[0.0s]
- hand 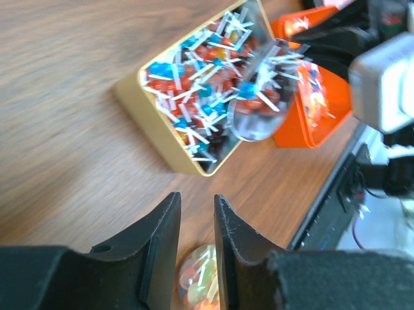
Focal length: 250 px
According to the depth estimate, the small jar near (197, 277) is 10.0 inches from the camera.
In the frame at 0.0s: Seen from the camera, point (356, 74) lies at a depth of 5.6 inches.
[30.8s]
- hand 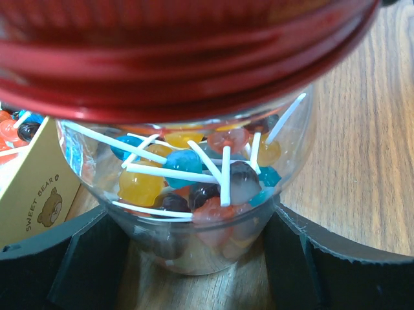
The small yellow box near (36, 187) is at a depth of 4.6 inches.
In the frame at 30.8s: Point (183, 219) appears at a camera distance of 2.9 inches.
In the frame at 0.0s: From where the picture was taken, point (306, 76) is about 17.6 inches away.
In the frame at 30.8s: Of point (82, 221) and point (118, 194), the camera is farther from point (82, 221).
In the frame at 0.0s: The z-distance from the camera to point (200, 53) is 11.0 inches.
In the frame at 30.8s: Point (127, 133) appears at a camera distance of 2.5 inches.
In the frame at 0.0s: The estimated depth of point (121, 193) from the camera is 9.3 inches.
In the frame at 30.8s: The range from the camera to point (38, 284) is 2.5 inches.
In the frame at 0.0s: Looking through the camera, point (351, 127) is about 23.9 inches away.
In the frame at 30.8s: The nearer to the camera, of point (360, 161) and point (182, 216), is point (182, 216).
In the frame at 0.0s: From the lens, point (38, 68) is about 7.5 inches away.
